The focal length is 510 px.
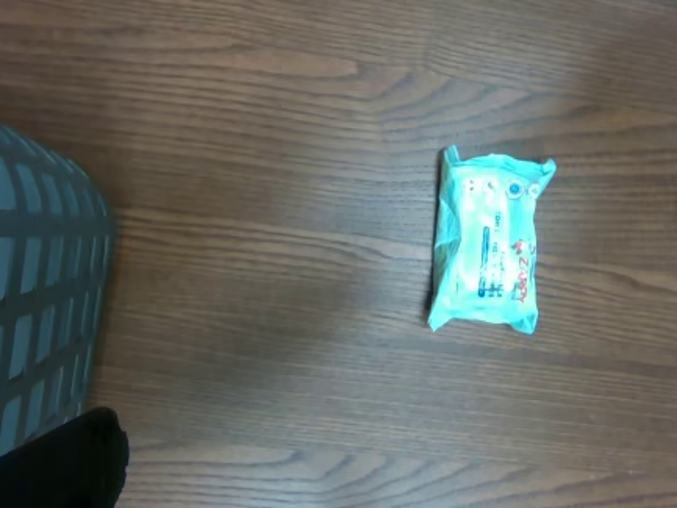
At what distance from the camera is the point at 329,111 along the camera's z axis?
0.364m

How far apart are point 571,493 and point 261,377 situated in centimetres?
25.9

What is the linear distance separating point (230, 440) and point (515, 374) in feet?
0.713

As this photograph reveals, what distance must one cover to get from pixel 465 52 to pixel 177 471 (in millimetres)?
369

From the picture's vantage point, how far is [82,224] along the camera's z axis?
10.88 inches

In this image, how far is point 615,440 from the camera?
1.249 feet

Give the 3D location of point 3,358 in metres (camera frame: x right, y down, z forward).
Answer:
(-0.133, 0.042, 0.213)

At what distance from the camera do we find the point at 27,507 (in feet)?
0.237

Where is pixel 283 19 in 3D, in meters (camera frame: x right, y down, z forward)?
(-0.038, -0.164, 0.361)

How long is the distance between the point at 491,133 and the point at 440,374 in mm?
183

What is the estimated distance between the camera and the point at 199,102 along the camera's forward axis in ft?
1.189

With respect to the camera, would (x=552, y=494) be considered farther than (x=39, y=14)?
Yes

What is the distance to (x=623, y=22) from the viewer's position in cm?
36.5

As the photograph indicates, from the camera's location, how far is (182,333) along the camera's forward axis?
37.0cm

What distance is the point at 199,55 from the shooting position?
36.1cm

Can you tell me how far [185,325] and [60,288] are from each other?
0.120 meters

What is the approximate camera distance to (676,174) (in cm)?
37.1

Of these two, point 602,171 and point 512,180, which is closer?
point 512,180

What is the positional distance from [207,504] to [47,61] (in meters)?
0.329

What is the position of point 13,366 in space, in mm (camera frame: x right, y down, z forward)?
(-135, 47, 222)
